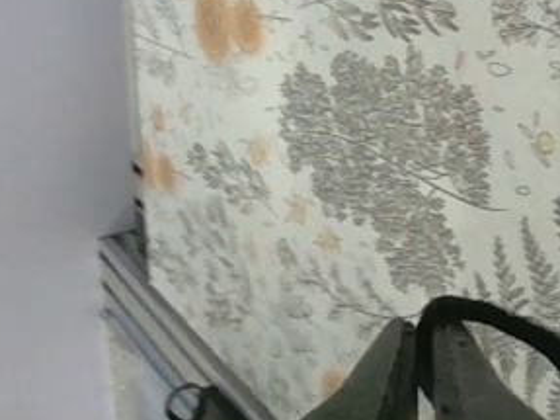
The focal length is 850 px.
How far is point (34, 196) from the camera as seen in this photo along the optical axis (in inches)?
28.21

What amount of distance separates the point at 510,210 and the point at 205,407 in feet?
1.15

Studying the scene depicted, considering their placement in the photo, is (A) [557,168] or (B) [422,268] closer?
(A) [557,168]

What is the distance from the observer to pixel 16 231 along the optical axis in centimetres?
72.1

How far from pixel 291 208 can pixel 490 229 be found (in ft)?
0.50

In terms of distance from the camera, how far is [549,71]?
26.9cm

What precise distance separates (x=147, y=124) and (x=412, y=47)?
0.30 m

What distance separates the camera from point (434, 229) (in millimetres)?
342

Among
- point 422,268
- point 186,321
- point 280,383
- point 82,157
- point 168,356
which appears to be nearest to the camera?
point 422,268

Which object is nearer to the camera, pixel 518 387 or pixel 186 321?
pixel 518 387

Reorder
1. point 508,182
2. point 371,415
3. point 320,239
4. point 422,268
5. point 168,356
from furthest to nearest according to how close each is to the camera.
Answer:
point 168,356, point 320,239, point 422,268, point 508,182, point 371,415

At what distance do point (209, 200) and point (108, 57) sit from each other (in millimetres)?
216

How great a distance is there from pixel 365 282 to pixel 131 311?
1.221ft

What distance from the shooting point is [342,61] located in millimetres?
374

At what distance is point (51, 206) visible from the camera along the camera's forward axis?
727 millimetres

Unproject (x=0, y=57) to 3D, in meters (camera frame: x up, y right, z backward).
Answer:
(0.110, -0.197, -0.656)

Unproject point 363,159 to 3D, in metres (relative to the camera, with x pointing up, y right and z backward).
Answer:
(0.022, 0.038, -0.375)

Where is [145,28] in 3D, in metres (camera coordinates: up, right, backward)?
(0.116, -0.083, -0.566)

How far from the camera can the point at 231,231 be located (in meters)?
0.52

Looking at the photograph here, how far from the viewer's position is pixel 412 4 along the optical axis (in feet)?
1.06

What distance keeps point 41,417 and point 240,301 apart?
36.3 cm

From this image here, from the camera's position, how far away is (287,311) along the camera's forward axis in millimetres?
474

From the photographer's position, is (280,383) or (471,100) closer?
(471,100)
